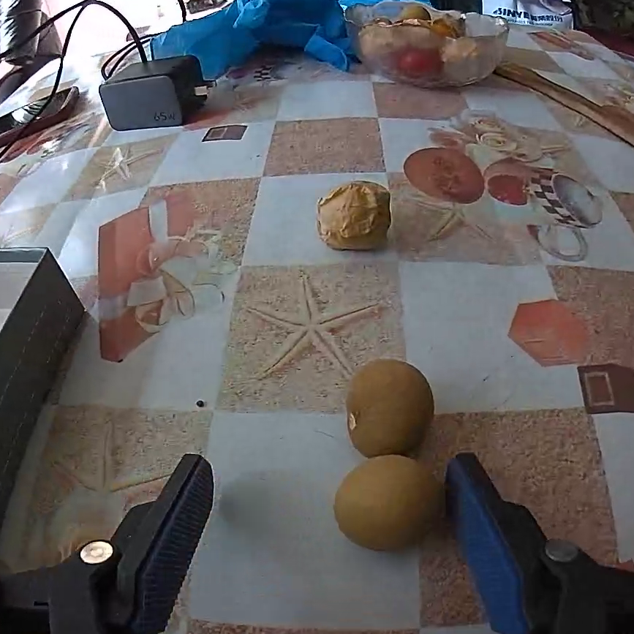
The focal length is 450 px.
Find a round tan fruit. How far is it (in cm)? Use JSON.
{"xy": [389, 395], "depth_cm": 11.8}
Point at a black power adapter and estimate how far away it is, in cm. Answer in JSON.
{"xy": [161, 91], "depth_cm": 24.3}
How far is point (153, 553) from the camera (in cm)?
7.6
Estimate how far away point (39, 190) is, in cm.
23.7
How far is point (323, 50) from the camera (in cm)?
29.4
